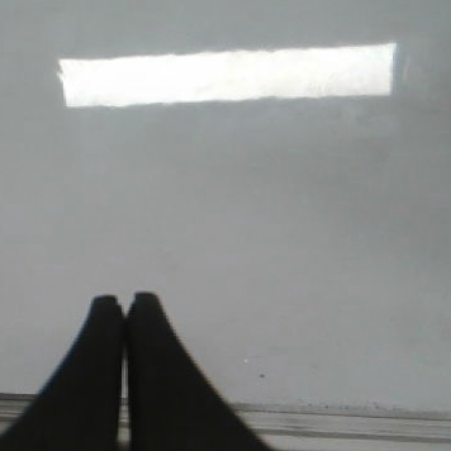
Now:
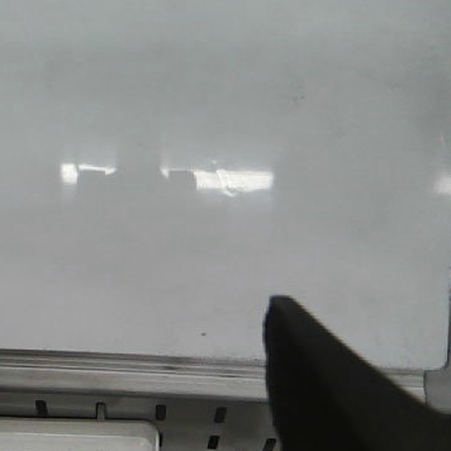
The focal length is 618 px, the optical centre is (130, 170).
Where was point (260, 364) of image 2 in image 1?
[332, 412]
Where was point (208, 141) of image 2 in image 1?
[251, 168]
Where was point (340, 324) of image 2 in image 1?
[420, 362]
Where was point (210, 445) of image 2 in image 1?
out of view
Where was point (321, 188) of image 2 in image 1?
[373, 210]
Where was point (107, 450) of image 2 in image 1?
out of view
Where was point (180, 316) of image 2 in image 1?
[234, 353]
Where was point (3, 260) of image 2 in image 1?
[44, 292]
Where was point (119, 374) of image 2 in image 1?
hidden
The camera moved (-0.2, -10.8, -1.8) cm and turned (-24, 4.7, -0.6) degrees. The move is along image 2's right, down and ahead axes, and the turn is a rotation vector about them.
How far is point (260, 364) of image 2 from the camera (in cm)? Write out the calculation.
In image 1: (332, 412)
Lens distortion: small
With the camera's turn undone = (332, 412) rotated by (24, -4.7, 0.6) degrees = (264, 141)
Disparity in y = 141 − 364 = -223 px
Pixels from centre = 141 − 170 = -29 px
Depth = (focal length × move down − pixels from centre × move ahead) ÷ disparity = (618 × (-10.8) − (-29) × (-1.8)) ÷ (-223) = (-6674.4 − 52.2) ÷ (-223) = -6726.6 ÷ (-223) = 30.2 cm
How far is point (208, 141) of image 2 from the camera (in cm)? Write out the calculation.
In image 1: (251, 168)
Lens distortion: small
With the camera's turn undone = (251, 168) rotated by (24, -4.7, 0.6) degrees = (209, -105)
Disparity in y = -105 − 141 = -246 px
Pixels from centre = -105 − 170 = -275 px
Depth = (focal length × move down − pixels from centre × move ahead) ÷ disparity = (618 × (-10.8) − (-275) × (-1.8)) ÷ (-246) = (-6674.4 − 495) ÷ (-246) = -7169.4 ÷ (-246) = 29.1 cm
